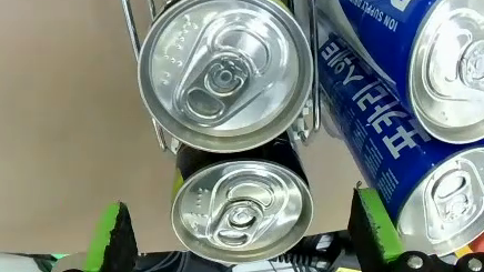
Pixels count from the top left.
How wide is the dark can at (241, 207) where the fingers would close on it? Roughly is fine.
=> ~49 mm
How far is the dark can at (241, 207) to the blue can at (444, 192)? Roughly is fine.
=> ~71 mm
